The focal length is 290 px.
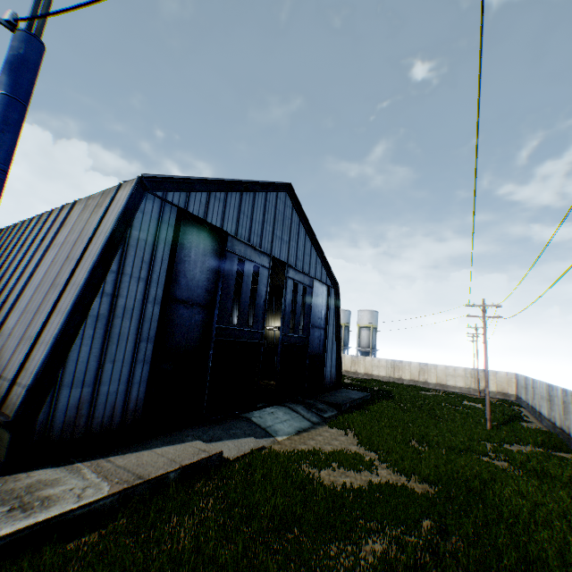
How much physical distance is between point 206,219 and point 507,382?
45116mm

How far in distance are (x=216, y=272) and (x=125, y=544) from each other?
12.4m

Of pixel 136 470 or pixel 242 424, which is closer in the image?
pixel 136 470

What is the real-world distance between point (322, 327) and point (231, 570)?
22509 mm

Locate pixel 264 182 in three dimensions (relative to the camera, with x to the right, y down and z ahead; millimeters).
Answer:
(-1523, -7179, 19891)

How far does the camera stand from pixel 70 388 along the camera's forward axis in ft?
33.3

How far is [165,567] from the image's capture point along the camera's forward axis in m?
6.11

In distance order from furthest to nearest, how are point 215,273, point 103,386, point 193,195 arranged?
point 215,273 → point 193,195 → point 103,386

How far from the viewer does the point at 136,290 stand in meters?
12.3

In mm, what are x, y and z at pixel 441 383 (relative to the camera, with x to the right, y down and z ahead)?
(23365, 14746, 43094)

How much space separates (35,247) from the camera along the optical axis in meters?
15.4

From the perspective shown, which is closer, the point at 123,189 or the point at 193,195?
the point at 123,189

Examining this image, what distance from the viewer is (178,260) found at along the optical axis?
1469 centimetres

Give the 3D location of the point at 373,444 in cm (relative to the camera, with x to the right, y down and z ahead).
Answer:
(469, 854, 1539)

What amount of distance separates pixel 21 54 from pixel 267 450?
1513cm

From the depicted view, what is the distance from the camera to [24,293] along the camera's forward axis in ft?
43.0

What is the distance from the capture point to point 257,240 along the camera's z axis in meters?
19.6

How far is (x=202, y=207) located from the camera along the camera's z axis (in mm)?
15492

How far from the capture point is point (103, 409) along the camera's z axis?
11047 mm

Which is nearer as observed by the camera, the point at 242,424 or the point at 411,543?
the point at 411,543

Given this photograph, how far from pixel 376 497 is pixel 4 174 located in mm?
12690

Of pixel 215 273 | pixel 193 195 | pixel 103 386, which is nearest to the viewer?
pixel 103 386

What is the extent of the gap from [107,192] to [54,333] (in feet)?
23.0
